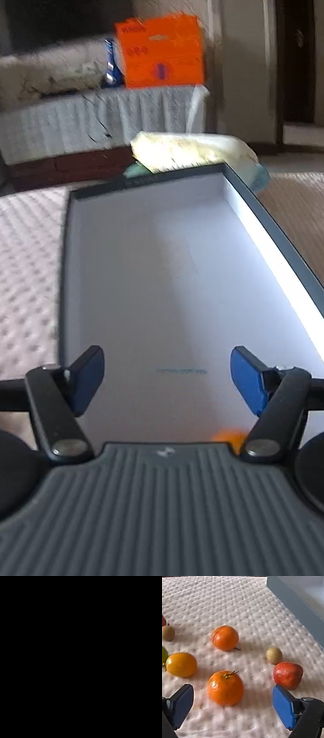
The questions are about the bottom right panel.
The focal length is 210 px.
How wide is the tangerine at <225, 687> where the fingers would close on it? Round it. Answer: 4 centimetres
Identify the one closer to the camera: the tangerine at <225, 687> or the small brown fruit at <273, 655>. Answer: the tangerine
